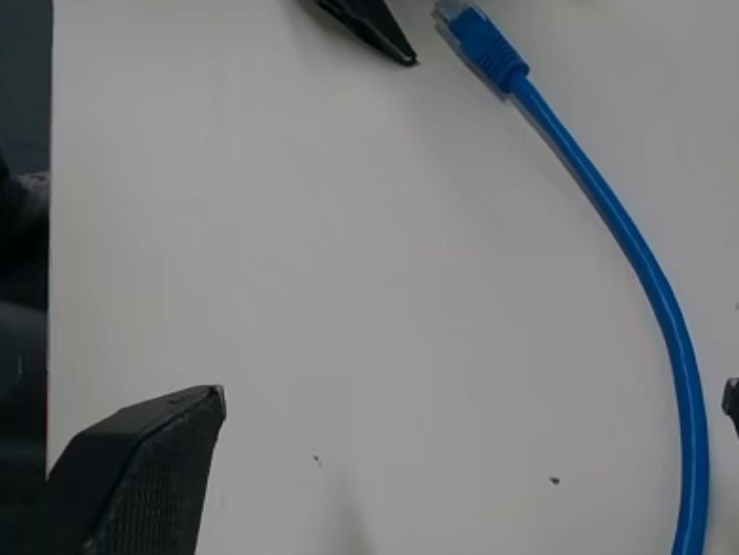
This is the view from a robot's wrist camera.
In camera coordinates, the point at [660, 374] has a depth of sixteen centimetres.
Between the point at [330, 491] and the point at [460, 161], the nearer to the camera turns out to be the point at [330, 491].
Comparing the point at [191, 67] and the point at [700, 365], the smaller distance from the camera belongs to the point at [700, 365].
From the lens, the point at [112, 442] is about eight centimetres away.
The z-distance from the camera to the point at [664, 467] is fifteen centimetres.
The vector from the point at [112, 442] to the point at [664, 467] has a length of eleven centimetres.
